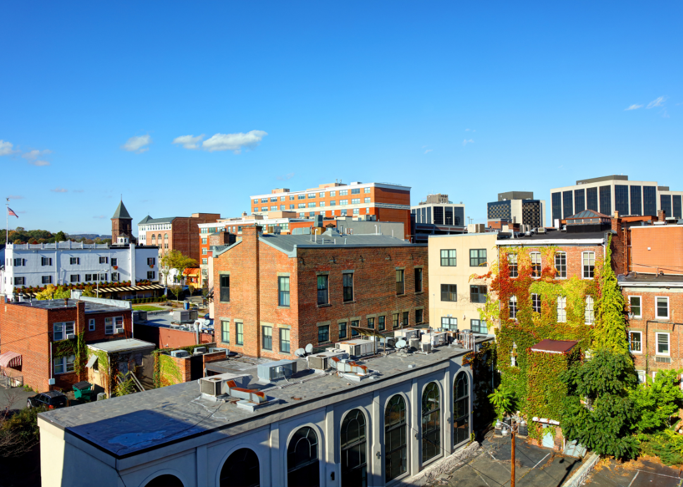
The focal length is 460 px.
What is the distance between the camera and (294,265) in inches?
1262

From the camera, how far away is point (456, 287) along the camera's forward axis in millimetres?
43250

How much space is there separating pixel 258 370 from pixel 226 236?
68.5ft

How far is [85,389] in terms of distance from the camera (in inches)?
1494

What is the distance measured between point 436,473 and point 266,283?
17.1 meters

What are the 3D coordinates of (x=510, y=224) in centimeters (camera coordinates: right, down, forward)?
(1751, -193, 4709)

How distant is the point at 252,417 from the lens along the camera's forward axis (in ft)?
59.5

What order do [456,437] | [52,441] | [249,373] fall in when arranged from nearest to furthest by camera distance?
[52,441], [249,373], [456,437]

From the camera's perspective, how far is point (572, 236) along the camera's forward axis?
1550 inches

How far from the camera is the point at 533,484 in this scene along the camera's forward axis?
28047mm

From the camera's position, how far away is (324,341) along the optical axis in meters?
34.1

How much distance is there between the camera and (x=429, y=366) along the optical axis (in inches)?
1088

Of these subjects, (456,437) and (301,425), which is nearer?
(301,425)

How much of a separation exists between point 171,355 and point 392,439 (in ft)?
58.7

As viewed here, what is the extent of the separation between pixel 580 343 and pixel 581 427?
6574 millimetres

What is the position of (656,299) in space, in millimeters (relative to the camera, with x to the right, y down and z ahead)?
(23597, 4189, 34062)

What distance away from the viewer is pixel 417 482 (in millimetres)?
26141

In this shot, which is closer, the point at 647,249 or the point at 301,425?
the point at 301,425

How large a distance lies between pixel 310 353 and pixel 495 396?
15159 mm

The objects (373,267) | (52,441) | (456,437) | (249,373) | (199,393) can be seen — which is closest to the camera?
(52,441)

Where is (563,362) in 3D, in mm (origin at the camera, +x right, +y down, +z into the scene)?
(16257, 8743, 33375)

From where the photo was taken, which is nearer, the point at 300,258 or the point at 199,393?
the point at 199,393

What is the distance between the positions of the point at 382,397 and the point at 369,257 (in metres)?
15.9
